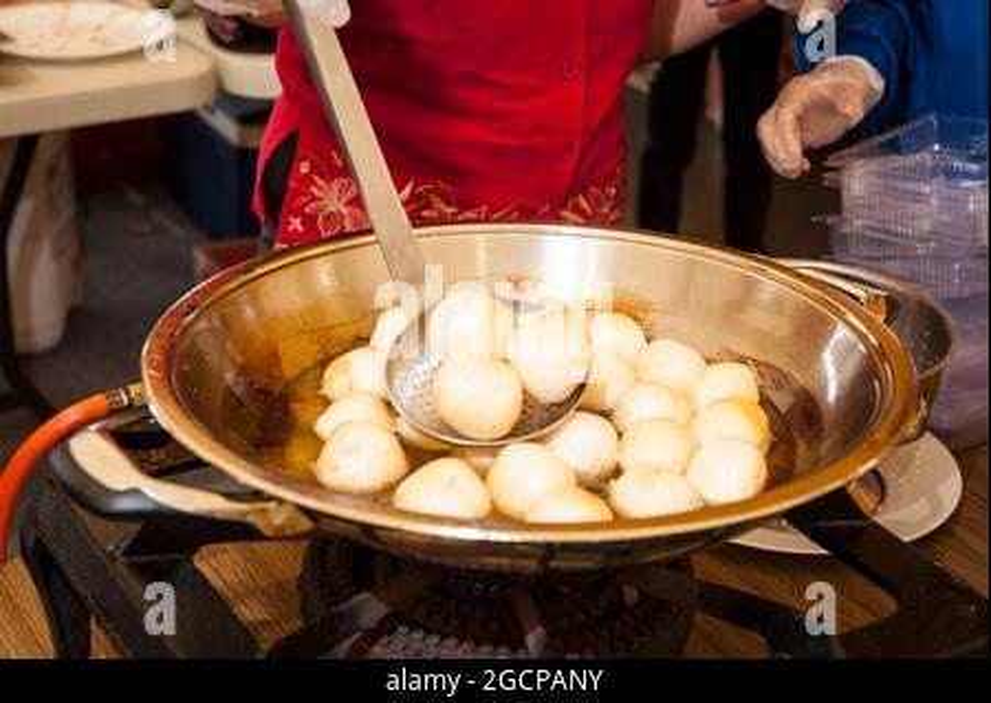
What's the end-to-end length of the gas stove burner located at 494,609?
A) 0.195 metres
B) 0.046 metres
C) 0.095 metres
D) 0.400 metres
A) 0.195 metres
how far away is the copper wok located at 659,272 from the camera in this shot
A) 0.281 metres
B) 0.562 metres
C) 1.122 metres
C) 1.122 metres
